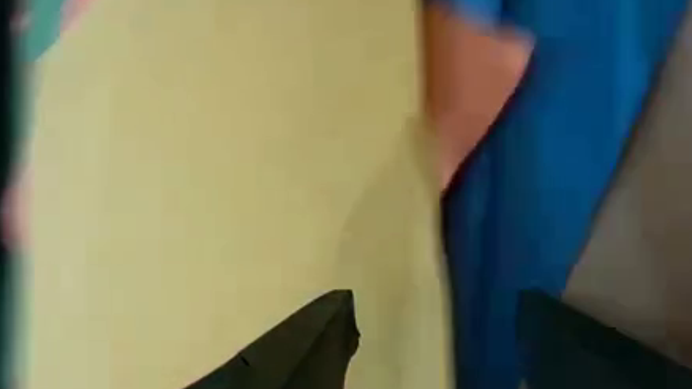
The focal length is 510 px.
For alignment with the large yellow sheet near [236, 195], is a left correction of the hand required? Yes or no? Yes.
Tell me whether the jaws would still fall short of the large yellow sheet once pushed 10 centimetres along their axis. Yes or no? No.
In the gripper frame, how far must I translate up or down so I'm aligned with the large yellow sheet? Up by 0.5 centimetres.
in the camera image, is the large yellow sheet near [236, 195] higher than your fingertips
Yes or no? Yes.
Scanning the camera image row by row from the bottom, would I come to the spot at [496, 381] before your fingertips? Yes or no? Yes.
